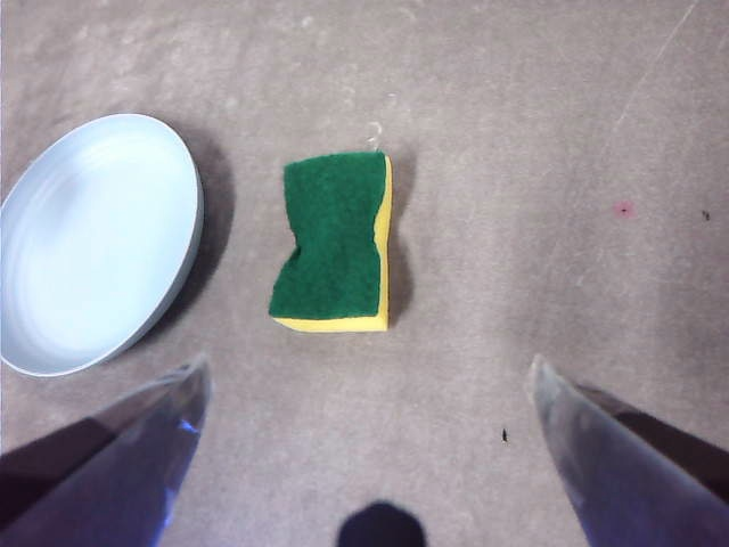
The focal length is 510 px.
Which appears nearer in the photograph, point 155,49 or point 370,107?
point 370,107

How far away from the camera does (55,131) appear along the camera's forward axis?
1.501 ft

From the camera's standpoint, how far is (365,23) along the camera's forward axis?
373mm

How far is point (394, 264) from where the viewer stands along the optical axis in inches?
12.06

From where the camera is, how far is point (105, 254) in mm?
383

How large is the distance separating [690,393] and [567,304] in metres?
0.07

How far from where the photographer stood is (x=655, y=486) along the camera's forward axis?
0.263 ft

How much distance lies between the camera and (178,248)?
35.8cm

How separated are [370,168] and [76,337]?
24.1 centimetres

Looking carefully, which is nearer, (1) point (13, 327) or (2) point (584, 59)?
(2) point (584, 59)

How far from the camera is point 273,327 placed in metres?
0.32

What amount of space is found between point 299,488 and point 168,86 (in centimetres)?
33.2

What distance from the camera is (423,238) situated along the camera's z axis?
1.002 feet

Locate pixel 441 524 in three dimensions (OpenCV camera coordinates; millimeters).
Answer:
(33, 125, 254)

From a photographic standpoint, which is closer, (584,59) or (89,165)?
(584,59)

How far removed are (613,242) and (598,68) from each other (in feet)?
0.35

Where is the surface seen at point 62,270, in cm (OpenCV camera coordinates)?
(-23.7, -0.1, 39.2)

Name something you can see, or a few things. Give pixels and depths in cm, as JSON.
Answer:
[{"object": "sponge", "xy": [333, 242], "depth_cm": 28.6}, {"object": "plate", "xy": [97, 239], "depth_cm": 39.0}]
